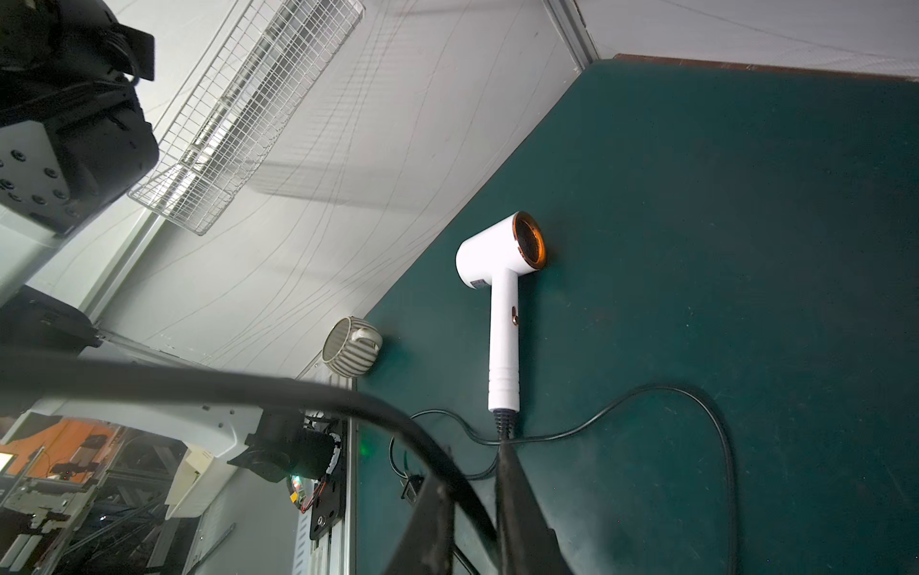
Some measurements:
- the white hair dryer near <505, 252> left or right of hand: Right.
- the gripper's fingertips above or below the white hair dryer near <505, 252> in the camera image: Below.
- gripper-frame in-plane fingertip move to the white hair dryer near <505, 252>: Right: 42 mm and down: 69 mm.
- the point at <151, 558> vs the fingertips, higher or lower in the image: Lower.
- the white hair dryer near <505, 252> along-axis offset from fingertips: 326 mm.
